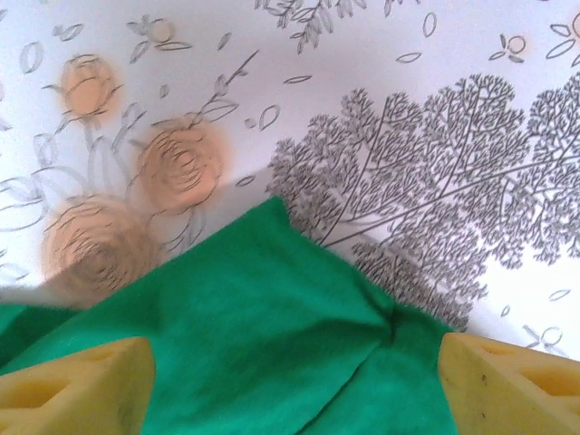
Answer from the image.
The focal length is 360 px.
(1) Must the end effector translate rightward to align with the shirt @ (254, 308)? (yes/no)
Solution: no
